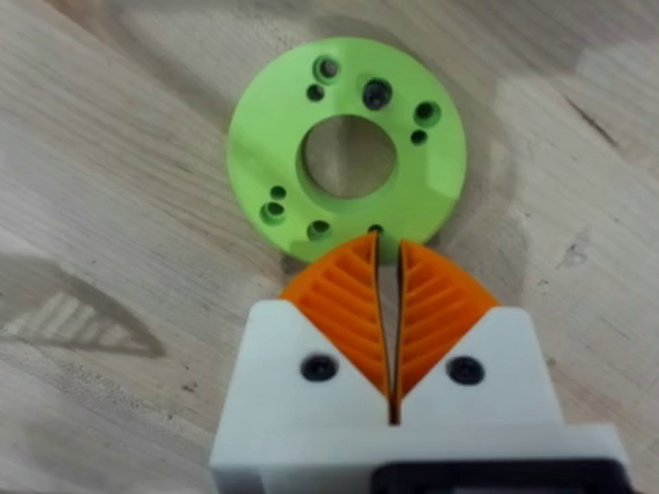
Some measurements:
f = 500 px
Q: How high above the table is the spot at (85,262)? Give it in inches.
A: 0.0
